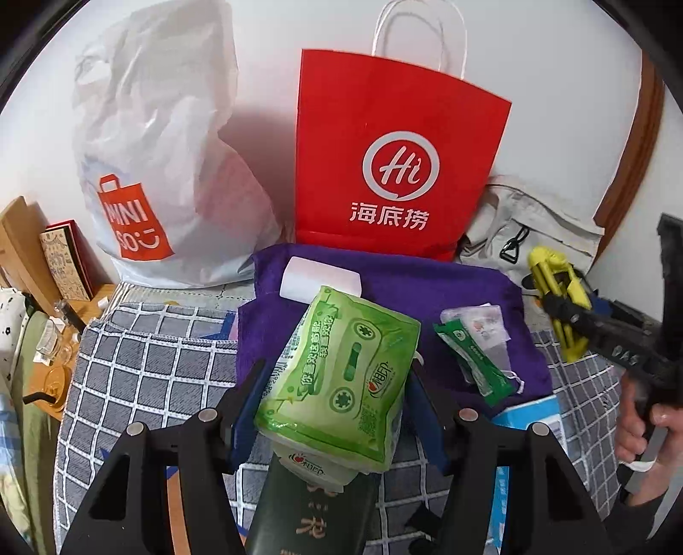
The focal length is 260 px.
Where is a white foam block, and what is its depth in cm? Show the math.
Pixel: (320, 278)
Edges: (282, 275), (360, 295)
Apparent span = sqrt((360 - 282)^2 + (295 - 275)^2) = 81 px
Physical span ≈ 8.1 cm
Depth = focal length * physical span / apparent span = 260 * 8.1 / 81 = 26.0 cm
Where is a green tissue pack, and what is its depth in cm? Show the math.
Pixel: (342, 376)
Edges: (280, 356), (402, 399)
Apparent span = sqrt((402 - 280)^2 + (399 - 356)^2) = 129 px
Physical span ≈ 5.3 cm
Depth = focal length * physical span / apparent span = 260 * 5.3 / 129 = 10.7 cm
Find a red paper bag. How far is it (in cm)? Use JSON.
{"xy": [397, 158], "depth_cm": 24.4}
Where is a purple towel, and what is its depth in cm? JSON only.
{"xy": [427, 286], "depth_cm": 34.8}
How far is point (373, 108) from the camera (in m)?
0.204
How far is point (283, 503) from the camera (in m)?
0.131
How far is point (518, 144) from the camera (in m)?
0.315
